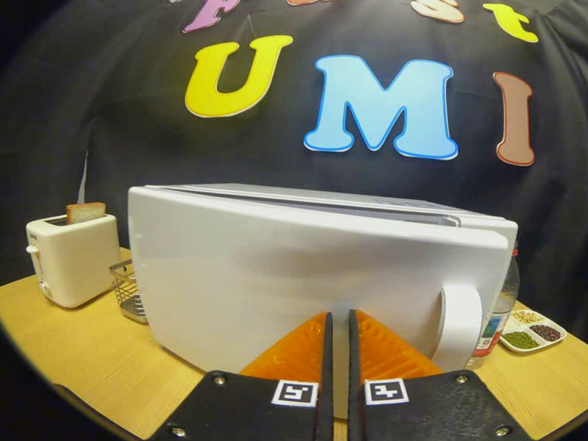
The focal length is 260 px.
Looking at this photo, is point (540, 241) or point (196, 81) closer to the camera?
point (540, 241)

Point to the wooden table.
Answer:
(70,343)

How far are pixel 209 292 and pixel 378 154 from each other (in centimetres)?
46.0

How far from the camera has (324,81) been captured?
0.519m

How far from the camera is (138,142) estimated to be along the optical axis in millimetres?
657

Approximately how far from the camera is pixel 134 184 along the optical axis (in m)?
0.679

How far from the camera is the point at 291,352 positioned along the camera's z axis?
0.339 ft

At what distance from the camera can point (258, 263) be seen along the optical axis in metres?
0.163

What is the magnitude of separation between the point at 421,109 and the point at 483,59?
302 millimetres

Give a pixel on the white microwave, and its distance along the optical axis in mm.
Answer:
(305, 274), 151 mm

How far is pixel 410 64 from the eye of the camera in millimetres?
457

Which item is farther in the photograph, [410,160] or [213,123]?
[213,123]

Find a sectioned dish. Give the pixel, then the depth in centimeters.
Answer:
(531,333), 24.5 centimeters

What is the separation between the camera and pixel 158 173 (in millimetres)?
656

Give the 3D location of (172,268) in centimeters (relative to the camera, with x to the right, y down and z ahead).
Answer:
(-10.9, 4.8, 20.5)

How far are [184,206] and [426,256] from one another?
171 millimetres

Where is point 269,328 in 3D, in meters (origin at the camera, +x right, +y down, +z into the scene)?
(-0.021, 0.089, 0.171)

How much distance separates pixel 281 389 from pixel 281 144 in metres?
0.560

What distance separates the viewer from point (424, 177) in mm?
488

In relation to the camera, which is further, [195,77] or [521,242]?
[195,77]
